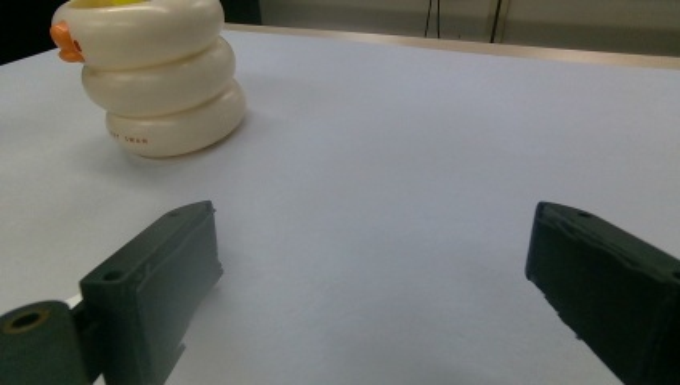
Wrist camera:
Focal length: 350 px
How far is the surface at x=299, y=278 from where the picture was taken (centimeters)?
Looks like 16.1 centimeters.
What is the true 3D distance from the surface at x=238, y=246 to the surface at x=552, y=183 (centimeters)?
17.7 centimeters
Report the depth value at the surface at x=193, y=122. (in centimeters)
23.6 centimeters from the camera.
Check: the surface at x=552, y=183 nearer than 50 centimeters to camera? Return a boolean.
true
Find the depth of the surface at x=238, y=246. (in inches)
Approximately 7.1 inches.
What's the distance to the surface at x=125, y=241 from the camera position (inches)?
7.4 inches.
